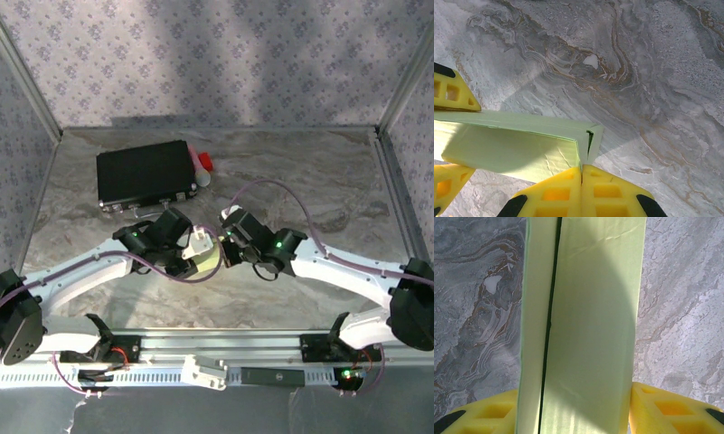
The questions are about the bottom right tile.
Which has more distance from the camera: pixel (461, 339) or pixel (580, 367)?

pixel (461, 339)

pixel (510, 388) vs pixel (633, 426), which is further away

pixel (510, 388)

What's the distance to the paper box at pixel (587, 330) from the camera position? Give it in mm.

74

Does pixel (478, 372) appear deeper in the image than pixel (639, 261)?

Yes.

How far is pixel (560, 314) from where the picture was taken? Give it in mm.

75

For the log: distance between pixel (580, 367) and the paper box at pixel (587, 330)? Give it in mm.

16

Can you estimate how far pixel (633, 426) is from pixel (510, 388)? Give it in mm.

151

